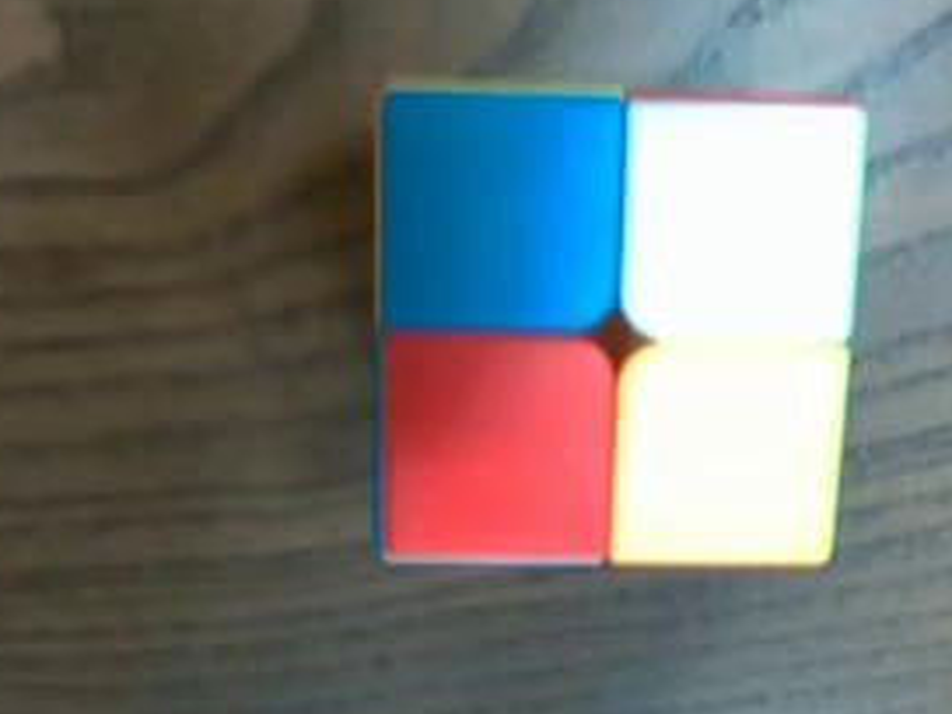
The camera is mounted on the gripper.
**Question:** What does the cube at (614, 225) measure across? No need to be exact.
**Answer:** about 49 millimeters

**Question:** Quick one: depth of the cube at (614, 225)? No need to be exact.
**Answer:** about 115 millimeters

